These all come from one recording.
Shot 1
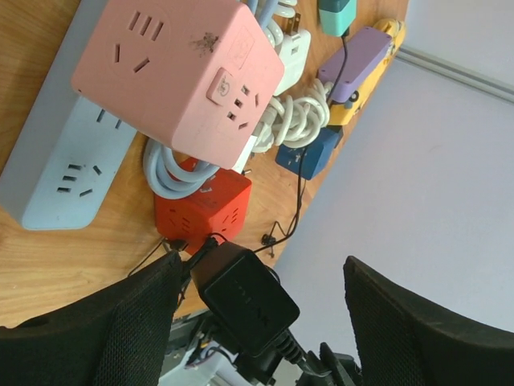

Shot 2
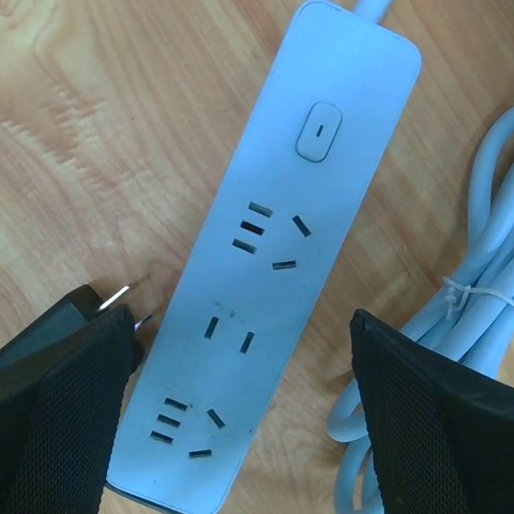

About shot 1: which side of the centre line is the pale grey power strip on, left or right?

Left.

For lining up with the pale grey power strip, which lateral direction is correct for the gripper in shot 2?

Right.

